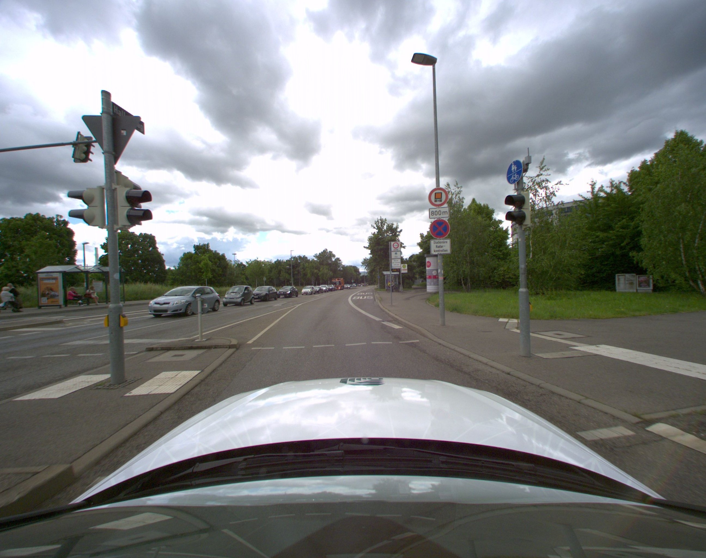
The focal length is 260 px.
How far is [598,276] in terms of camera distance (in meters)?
22.8

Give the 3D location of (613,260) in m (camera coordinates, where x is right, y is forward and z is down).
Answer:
(21.24, 21.96, -1.36)

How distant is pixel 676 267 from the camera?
1390cm

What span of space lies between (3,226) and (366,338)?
131 ft

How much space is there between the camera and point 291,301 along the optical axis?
77.7ft

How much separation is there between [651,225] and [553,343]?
13.8 m

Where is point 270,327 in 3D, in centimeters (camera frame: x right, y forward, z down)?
(-314, 948, 177)

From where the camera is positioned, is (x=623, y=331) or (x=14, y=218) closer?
(x=623, y=331)

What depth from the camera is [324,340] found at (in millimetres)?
7232

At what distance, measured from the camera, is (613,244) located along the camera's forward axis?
22.1m

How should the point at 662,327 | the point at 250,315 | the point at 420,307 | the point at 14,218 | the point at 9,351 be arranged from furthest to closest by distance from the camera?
the point at 14,218
the point at 420,307
the point at 250,315
the point at 662,327
the point at 9,351

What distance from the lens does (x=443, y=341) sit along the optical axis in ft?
21.0

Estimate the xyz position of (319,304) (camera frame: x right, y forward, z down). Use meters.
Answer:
(-2.94, 20.00, 1.99)

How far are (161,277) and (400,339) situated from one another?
4218cm

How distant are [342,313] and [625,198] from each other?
25130 mm

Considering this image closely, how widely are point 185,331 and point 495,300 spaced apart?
1400 cm

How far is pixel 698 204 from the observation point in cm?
1276

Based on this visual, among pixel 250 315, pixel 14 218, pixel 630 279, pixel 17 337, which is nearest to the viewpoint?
pixel 17 337

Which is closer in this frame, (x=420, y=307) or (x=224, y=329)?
(x=224, y=329)

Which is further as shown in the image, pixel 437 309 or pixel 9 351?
pixel 437 309

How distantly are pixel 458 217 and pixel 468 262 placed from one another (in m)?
4.23

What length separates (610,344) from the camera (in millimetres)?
5804

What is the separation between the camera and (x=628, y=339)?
6170 mm
